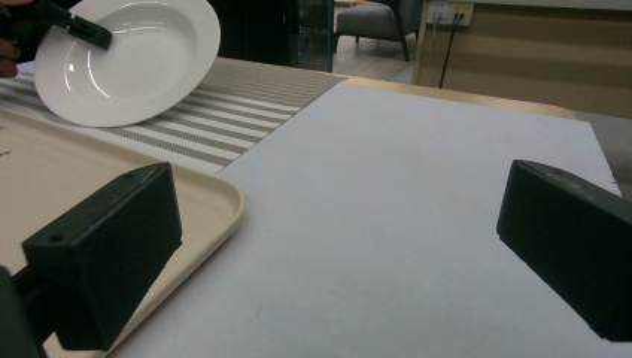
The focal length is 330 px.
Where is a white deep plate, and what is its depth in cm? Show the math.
Pixel: (103, 88)
Edges: (35, 63), (210, 63)
Span in the image = 210 - 35 = 175 px
Actual span ≈ 20.3 cm
Depth = focal length · actual span / span in the image = 330 · 20.3 / 175 = 38.3 cm
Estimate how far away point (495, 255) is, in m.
0.186
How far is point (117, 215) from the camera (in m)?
0.063
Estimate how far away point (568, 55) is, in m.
1.225
